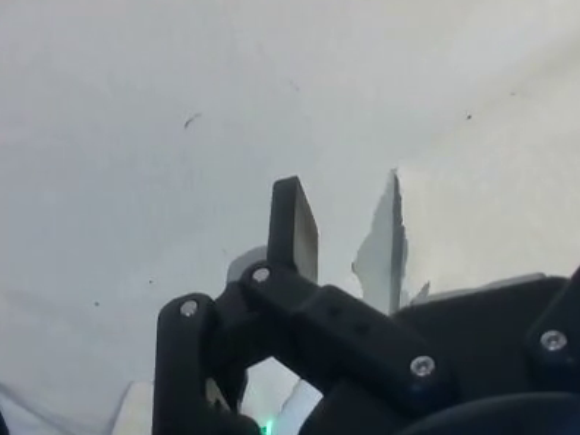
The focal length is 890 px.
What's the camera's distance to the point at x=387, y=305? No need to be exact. 75 centimeters.
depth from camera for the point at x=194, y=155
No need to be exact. That's 66 centimeters.
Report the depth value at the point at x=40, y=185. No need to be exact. The depth is 69 centimeters.
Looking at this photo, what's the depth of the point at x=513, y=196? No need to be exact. It's roughly 67 centimeters from the lens.
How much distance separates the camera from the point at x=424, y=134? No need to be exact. 64 centimeters or so.
